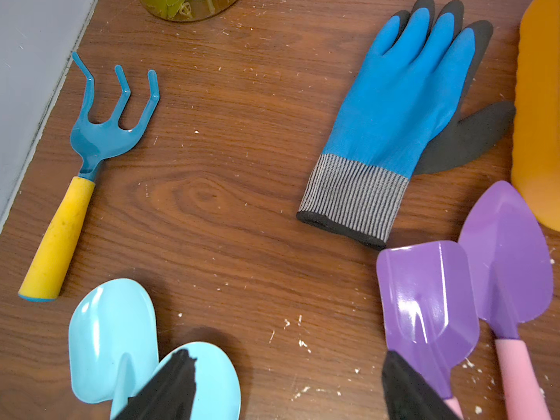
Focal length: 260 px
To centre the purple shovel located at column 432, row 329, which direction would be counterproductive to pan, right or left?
left
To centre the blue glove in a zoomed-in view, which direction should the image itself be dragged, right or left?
left
